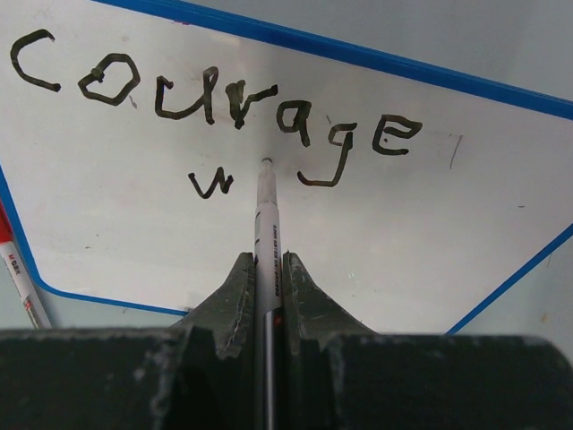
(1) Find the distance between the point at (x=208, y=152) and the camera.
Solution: 17.5 centimetres
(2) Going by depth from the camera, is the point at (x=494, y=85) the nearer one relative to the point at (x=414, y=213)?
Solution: yes
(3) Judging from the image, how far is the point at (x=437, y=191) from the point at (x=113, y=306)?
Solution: 24.1 centimetres
